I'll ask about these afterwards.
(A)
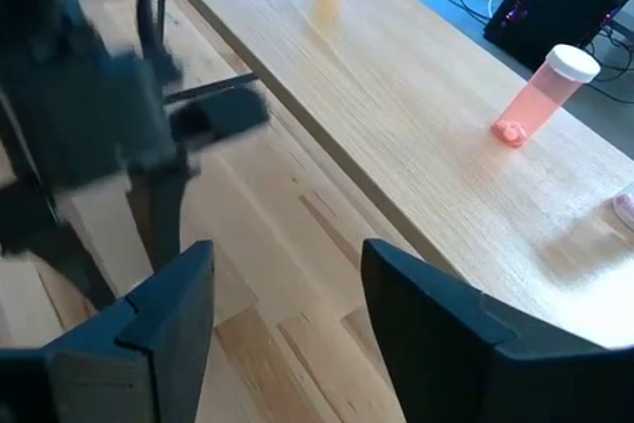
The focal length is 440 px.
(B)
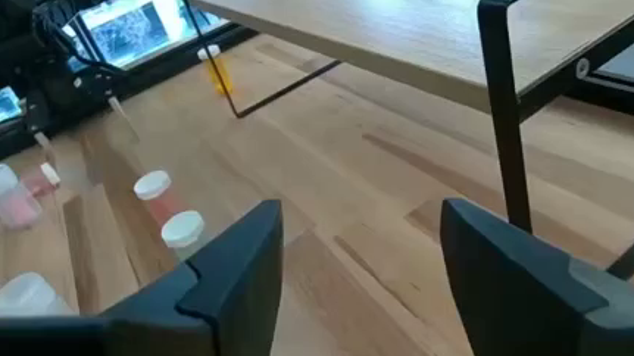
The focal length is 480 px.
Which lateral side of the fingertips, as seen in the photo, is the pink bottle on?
left
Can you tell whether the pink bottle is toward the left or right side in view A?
right
